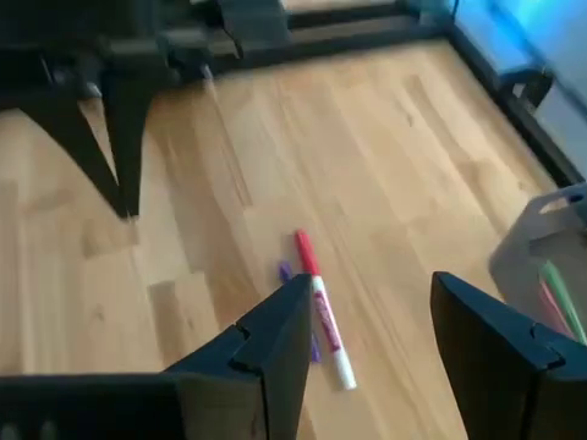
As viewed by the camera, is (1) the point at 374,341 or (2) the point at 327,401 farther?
(1) the point at 374,341

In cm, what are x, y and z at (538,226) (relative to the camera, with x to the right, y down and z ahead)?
(21.8, 0.6, 32.8)

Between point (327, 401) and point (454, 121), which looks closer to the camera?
point (327, 401)

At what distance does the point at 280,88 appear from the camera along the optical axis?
0.448m

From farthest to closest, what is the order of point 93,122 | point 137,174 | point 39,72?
point 93,122 → point 137,174 → point 39,72

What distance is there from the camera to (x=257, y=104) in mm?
434

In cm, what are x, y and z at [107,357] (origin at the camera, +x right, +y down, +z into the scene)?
(-13.3, 9.9, 30.0)

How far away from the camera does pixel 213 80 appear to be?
0.450 meters

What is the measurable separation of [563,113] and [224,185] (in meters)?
1.955

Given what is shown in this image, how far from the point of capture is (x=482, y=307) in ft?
0.252

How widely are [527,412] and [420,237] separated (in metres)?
0.308

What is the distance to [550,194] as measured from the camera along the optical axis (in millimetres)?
282

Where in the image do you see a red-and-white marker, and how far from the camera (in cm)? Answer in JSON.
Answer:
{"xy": [322, 311], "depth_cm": 31.0}

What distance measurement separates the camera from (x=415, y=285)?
0.330 metres

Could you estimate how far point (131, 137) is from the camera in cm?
19.7

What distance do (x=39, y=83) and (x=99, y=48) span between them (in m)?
0.028

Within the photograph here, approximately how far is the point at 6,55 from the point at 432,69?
439mm

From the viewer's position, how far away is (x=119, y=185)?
0.208 m
